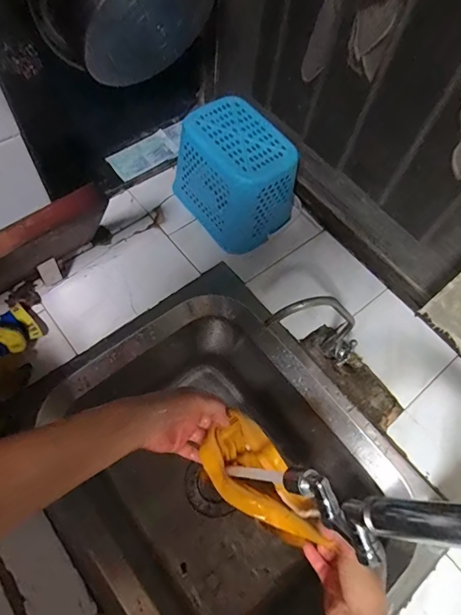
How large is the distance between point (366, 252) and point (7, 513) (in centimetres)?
61.8

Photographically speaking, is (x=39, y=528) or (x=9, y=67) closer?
(x=9, y=67)

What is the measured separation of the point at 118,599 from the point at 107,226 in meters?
0.523

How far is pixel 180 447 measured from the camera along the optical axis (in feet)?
1.571

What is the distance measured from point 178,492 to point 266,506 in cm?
25.3

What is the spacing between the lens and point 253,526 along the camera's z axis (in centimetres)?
69.5

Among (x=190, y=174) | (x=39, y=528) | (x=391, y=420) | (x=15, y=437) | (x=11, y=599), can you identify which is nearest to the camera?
(x=15, y=437)

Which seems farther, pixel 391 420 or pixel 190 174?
pixel 190 174

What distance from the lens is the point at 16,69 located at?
41.4 cm

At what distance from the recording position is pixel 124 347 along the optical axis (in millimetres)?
612

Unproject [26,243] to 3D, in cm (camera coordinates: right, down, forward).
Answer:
(-19.9, -6.3, 40.7)

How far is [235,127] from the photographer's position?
2.032ft

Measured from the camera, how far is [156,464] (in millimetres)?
720

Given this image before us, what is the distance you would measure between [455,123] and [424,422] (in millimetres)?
417

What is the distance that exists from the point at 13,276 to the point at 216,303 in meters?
0.279

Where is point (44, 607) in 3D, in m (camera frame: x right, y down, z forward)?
(-0.222, 0.357, 0.497)

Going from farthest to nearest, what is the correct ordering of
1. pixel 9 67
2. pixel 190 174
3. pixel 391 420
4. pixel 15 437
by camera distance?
pixel 190 174
pixel 391 420
pixel 9 67
pixel 15 437

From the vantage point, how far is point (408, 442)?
0.577 meters

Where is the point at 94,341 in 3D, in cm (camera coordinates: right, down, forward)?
(-19.8, 5.0, 60.9)

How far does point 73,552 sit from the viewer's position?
49.2 centimetres

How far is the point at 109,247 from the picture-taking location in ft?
2.230

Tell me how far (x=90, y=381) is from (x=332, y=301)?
1.190ft

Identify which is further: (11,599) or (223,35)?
(223,35)
